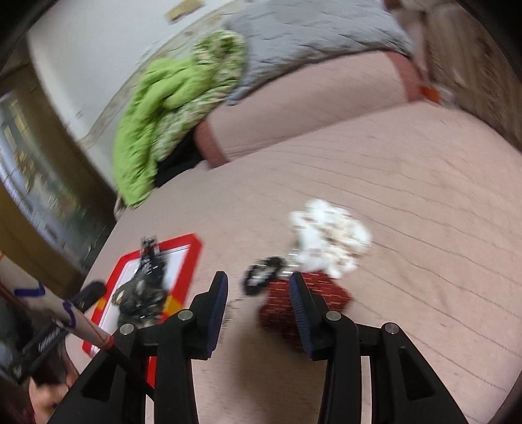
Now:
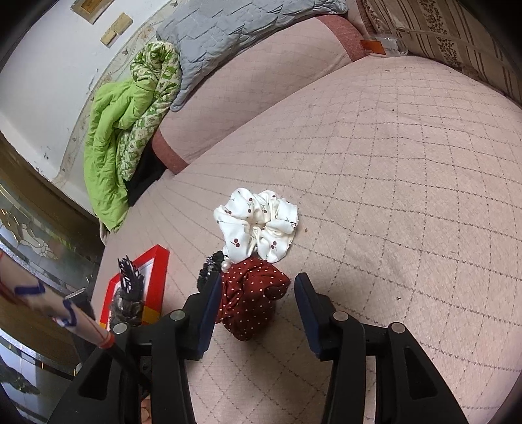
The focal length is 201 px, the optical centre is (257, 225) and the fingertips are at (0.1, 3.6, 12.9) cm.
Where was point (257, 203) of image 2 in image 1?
[331, 218]
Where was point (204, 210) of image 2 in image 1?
[251, 210]
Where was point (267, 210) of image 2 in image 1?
[340, 228]
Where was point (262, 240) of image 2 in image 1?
[328, 255]
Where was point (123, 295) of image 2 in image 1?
[144, 278]
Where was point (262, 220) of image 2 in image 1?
[334, 236]
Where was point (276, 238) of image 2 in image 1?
[344, 256]
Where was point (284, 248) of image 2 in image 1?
[350, 267]
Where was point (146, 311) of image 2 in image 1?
[171, 302]
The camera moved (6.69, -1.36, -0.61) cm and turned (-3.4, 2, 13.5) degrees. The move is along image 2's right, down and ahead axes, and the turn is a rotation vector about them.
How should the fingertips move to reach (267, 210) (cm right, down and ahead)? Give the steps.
Match in image 1: (340, 228)
Lens distortion: too large to triangulate
Depth by eye ~ 19.7 cm
Right of the camera = (x - centre x) * depth / focal length = (267 - 257) * 19.7 / 201 = 1.0 cm
Down from the camera = (y - centre y) * depth / focal length = (210 - 225) * 19.7 / 201 = -1.5 cm
From the fingertips = (right, down, depth) - fingertips = (1.0, -1.5, 19.7) - (0.1, 3.6, 12.9) = (0.9, -5.1, 6.8) cm
Between the fingers? no
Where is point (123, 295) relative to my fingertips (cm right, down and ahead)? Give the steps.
Match in image 1: (144, 278)
Lens distortion: too large to triangulate
Depth by eye ~ 25.3 cm
Right of the camera ~ -21.4 cm
Down from the camera ~ 11.1 cm
From the fingertips = (right, down, depth) - fingertips = (-21.4, 11.1, 25.3) - (0.1, 3.6, 12.9) = (-21.5, 7.5, 12.4) cm
Between the fingers? no
